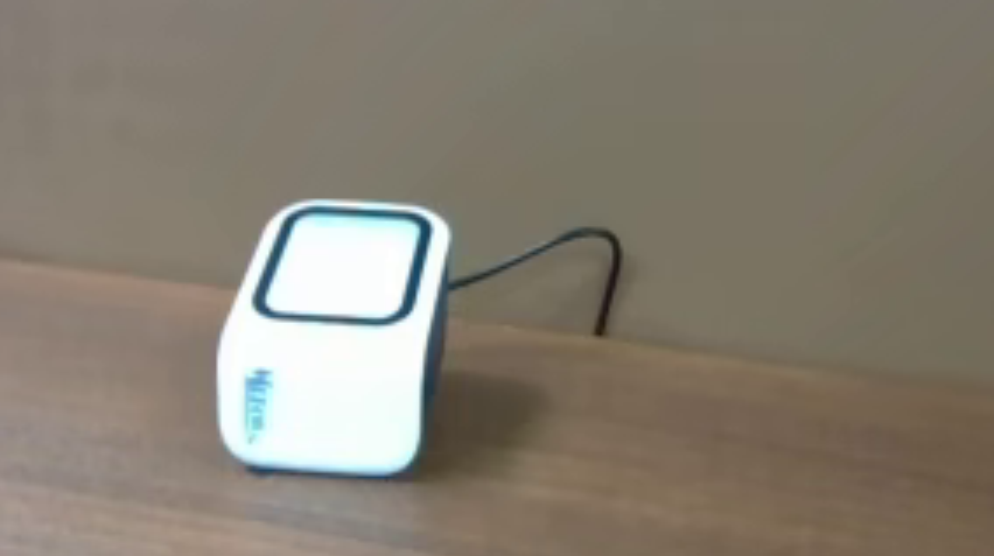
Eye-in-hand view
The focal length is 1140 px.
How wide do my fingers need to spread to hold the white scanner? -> Close to 0.09 metres.
